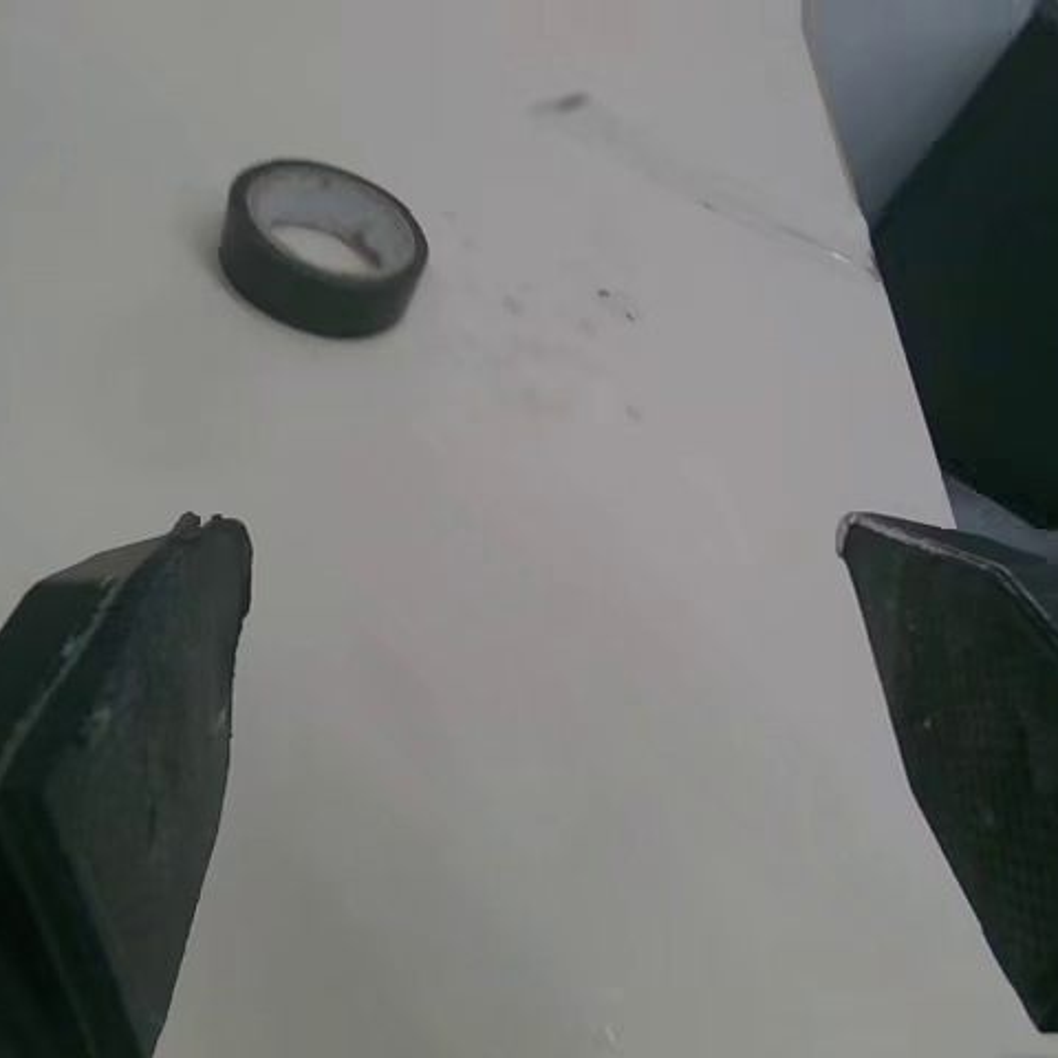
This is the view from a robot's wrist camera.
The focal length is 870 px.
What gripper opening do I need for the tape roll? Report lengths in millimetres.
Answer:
Just about 51 millimetres.
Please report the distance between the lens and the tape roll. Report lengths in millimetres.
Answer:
It's roughly 242 millimetres from the lens.
